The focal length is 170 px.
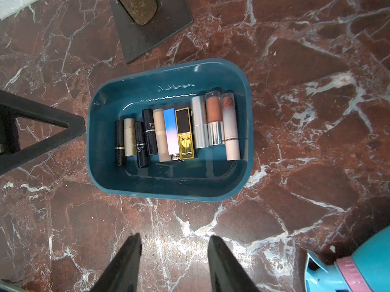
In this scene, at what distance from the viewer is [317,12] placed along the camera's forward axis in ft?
0.828

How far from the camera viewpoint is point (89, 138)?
0.254 metres

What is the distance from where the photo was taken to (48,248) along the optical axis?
0.343m

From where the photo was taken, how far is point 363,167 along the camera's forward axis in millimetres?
231

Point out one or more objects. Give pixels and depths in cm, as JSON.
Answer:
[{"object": "capped lipstick tubes", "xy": [171, 131], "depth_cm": 26.8}]

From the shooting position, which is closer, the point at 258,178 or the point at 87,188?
the point at 258,178

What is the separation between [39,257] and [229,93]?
1.742ft

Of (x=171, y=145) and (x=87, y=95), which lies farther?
(x=87, y=95)

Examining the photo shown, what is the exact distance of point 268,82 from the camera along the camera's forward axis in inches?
10.27

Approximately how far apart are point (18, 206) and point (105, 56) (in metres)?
0.422

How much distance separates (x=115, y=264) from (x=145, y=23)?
36.6cm

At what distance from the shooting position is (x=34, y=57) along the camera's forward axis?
39.3 centimetres

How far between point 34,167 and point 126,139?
29.6 centimetres

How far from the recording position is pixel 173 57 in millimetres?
299

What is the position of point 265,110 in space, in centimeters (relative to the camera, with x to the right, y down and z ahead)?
(9.9, -4.7, 25.9)

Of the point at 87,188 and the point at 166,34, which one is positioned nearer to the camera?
the point at 166,34

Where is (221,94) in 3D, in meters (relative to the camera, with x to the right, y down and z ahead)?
(0.038, -0.075, 0.268)

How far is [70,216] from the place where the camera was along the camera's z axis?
0.333m
